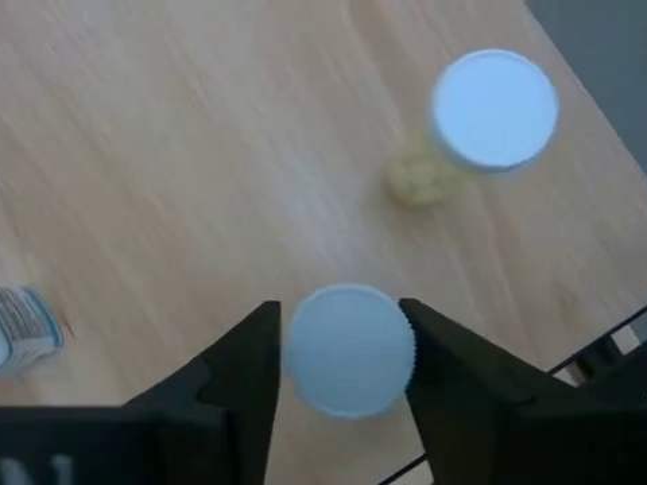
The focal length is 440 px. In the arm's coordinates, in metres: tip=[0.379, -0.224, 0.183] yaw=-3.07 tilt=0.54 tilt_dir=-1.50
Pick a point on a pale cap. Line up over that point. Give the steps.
Pale cap: pixel (344, 352)
Going straight down, the gripper lands at: (339, 319)
Offset right in the image ≈ -0.002 m
Offset up in the image ≈ -0.006 m
Image right, in the arm's axes = (cos(yaw), sin(yaw)) = (cos(-3.07), sin(-3.07)) = (-0.997, -0.072)
Image up, in the arm's axes = (-sin(yaw), cos(yaw)) = (0.072, -0.997)
Move = offset right × image right + offset up × image up = -0.002 × (-0.997, -0.072) + (-0.006) × (0.072, -0.997) = (0.002, 0.006) m
Target = tip + move = (0.379, -0.224) + (0.002, 0.006) = (0.381, -0.218) m
Length of the move = √(0.002² + 0.006²) = 0.006 m
Lined up already (within 0.02 m)? 0.006 < 0.02, so yes
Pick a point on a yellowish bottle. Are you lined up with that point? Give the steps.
Yellowish bottle: pixel (494, 111)
Going straight down, the gripper lands at: (339, 319)
Offset right in the image ≈ 0.030 m
Offset up in the image ≈ 0.043 m
Image right, in the arm's axes = (cos(yaw), sin(yaw)) = (cos(-3.07), sin(-3.07)) = (-0.997, -0.072)
Image up, in the arm's axes = (-sin(yaw), cos(yaw)) = (0.072, -0.997)
Move = offset right × image right + offset up × image up = 0.030 × (-0.997, -0.072) + 0.043 × (0.072, -0.997) = (-0.027, -0.045) m
Target = tip + move = (0.379, -0.224) + (-0.027, -0.045) = (0.352, -0.269) m
Length of the move = √((-0.027)² + (-0.045)²) = 0.052 m
Lined up (within 0.02 m)? 0.052 ≥ 0.02, so no
